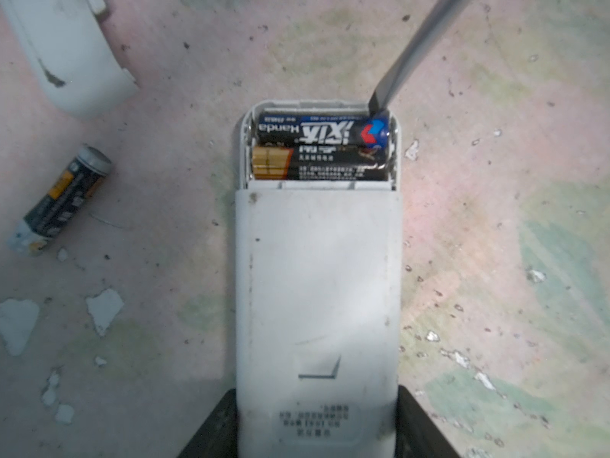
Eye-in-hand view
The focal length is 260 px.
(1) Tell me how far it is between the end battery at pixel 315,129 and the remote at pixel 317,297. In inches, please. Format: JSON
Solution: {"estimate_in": 2.0}
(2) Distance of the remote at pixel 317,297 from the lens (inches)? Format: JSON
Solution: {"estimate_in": 3.1}
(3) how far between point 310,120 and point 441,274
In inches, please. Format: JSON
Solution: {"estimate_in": 2.7}
